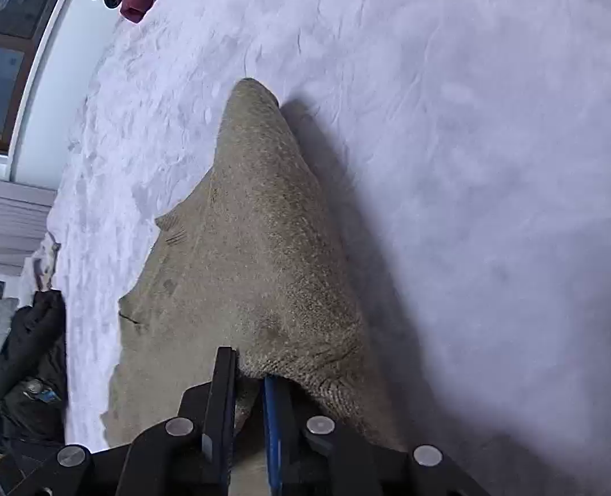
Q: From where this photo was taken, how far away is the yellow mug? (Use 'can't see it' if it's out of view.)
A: can't see it
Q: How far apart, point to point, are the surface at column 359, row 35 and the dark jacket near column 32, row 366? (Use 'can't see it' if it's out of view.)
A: About 83.2 centimetres apart.
